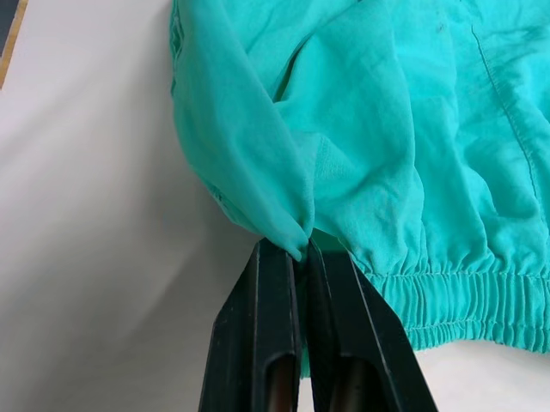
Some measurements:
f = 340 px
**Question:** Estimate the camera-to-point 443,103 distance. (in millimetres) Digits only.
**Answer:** 134

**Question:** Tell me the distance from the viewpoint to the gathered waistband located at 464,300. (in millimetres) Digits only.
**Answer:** 114

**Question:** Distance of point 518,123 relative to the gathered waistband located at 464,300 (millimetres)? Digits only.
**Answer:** 90

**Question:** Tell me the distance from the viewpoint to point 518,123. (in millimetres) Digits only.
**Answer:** 148

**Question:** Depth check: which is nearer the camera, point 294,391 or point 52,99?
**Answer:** point 294,391

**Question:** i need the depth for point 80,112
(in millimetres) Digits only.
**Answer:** 126

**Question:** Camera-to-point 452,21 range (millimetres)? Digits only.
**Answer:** 166

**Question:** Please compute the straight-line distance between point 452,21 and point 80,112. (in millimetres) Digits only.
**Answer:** 179

